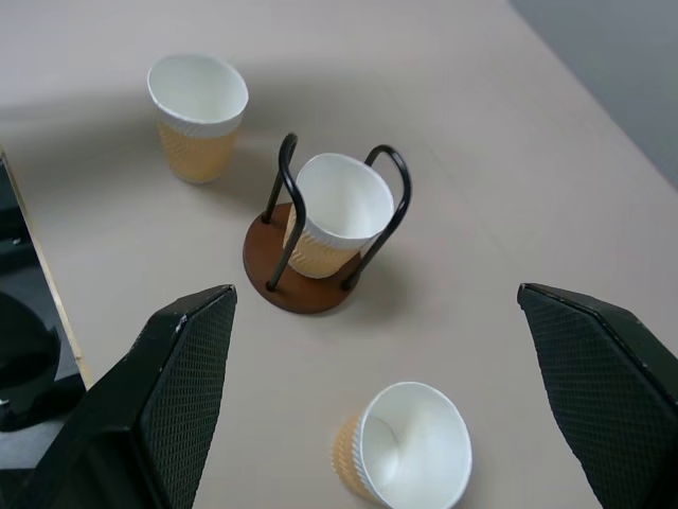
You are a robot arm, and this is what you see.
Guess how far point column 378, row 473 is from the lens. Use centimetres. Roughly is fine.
29 centimetres
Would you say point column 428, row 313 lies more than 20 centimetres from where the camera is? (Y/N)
Y
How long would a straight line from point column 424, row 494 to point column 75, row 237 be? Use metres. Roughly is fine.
0.30 metres
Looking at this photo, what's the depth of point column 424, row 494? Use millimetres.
249 millimetres
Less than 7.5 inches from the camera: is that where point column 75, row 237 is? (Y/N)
N
